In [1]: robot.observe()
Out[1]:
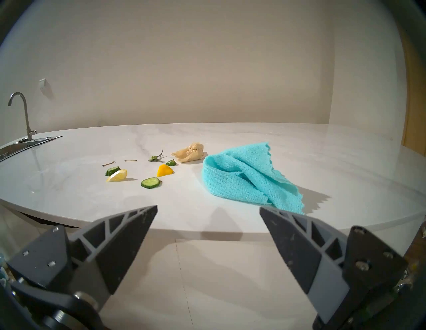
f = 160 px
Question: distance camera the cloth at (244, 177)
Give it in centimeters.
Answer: 21.4

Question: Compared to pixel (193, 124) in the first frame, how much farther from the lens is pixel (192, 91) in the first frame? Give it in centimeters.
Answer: 16.3

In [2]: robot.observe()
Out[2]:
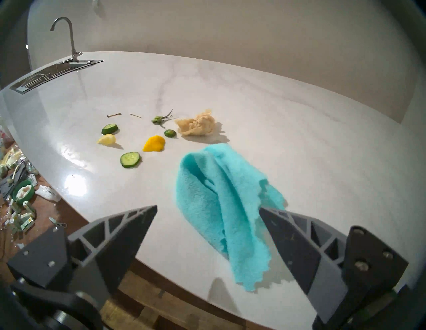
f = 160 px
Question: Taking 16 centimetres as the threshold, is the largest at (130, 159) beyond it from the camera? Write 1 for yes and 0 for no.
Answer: 1

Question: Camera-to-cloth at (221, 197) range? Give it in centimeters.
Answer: 15.8

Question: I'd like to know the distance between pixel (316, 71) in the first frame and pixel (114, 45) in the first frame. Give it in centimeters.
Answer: 137.5

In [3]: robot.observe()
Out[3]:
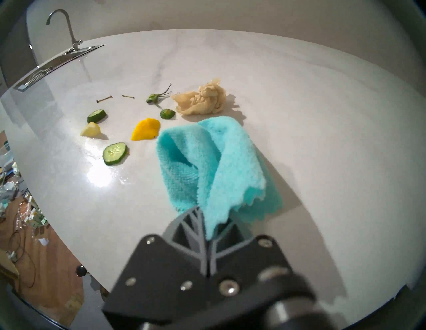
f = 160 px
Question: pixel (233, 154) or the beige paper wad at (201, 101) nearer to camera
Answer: pixel (233, 154)

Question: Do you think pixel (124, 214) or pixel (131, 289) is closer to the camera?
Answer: pixel (131, 289)

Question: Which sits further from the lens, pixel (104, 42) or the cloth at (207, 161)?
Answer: pixel (104, 42)

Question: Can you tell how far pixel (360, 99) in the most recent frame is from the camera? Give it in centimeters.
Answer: 24.5

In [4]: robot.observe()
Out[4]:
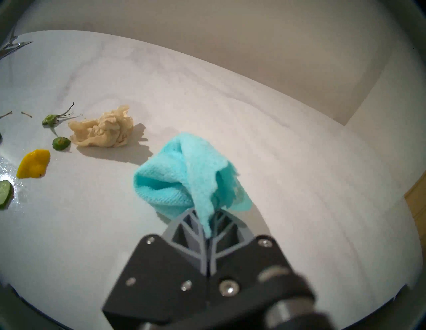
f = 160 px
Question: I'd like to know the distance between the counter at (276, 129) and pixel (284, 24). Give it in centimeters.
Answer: 66.6

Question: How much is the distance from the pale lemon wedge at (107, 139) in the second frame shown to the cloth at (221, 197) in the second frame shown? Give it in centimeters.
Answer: 20.6

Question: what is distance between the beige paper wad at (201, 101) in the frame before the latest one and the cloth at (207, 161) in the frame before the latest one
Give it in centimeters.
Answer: 10.9

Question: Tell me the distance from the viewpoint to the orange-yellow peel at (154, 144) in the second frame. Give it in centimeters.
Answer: 24.7

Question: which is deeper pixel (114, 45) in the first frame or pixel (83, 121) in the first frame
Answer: pixel (83, 121) in the first frame

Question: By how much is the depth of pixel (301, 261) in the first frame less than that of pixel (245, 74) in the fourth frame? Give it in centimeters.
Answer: 75.8

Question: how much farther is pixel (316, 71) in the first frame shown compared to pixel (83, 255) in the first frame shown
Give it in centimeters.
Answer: 92.8

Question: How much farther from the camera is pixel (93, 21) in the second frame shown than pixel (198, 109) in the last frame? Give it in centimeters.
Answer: 66.6

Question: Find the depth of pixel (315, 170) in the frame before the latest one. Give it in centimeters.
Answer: 14.8

